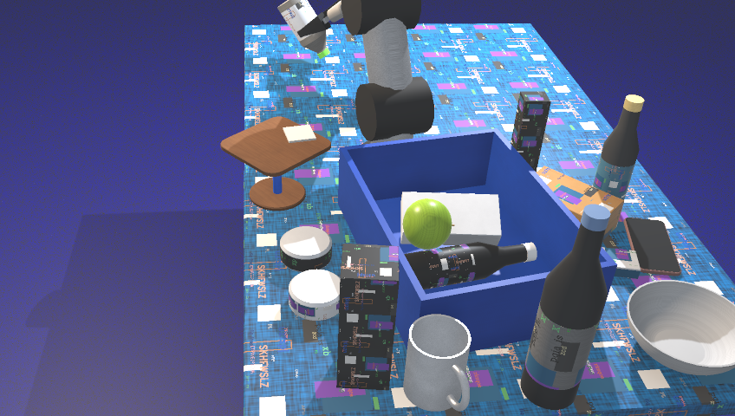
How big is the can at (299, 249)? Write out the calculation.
True size ≈ 8.2 cm
Edge pixels: (280, 249), (331, 249)
Size in the image = 331 - 280 = 51 px
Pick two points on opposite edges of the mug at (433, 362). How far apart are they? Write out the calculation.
True size ≈ 7.8 cm
Edge pixels: (406, 362), (467, 363)
Size in the image = √((467 - 406)² + (363 - 362)²) = 61 px
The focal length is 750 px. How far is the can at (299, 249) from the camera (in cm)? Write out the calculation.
Distance = focal length · true size / size in the image = 750 · 8.2 / 51 = 120.6 cm
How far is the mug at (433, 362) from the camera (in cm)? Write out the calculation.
Distance = focal length · true size / size in the image = 750 · 7.8 / 61 = 95.9 cm
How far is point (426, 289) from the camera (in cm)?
117.3
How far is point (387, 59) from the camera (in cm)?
134.1
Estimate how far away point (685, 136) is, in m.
2.954
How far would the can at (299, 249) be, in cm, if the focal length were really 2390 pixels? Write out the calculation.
Distance = focal length · true size / size in the image = 2390 · 8.2 / 51 = 384.3 cm
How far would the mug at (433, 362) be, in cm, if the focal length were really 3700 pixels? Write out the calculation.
Distance = focal length · true size / size in the image = 3700 · 7.8 / 61 = 473.1 cm
